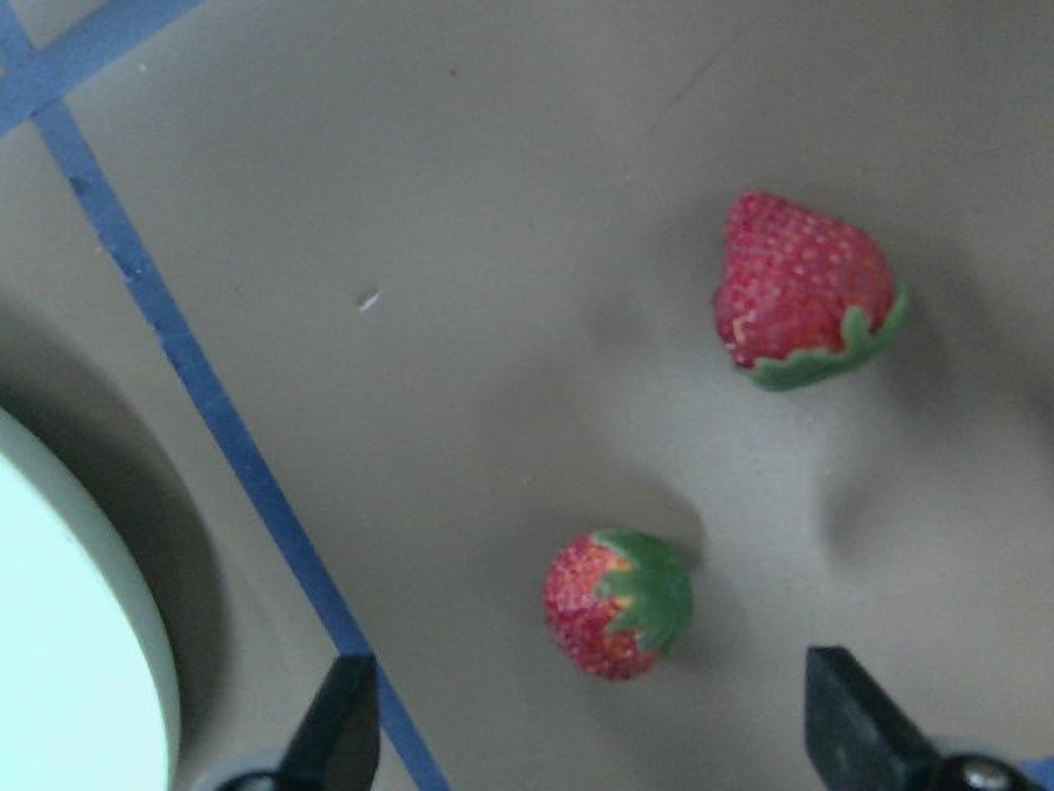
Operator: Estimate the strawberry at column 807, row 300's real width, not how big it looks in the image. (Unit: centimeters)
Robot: 2.9 cm, roughly.
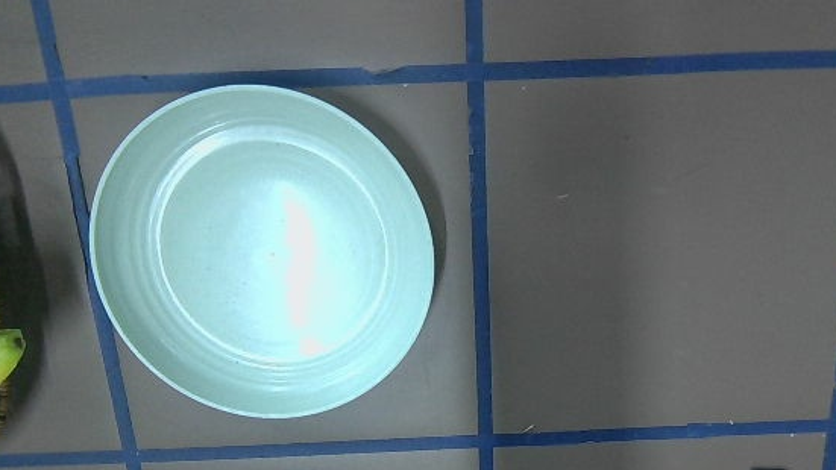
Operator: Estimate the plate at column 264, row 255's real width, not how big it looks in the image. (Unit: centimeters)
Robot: 19.9 cm, roughly.
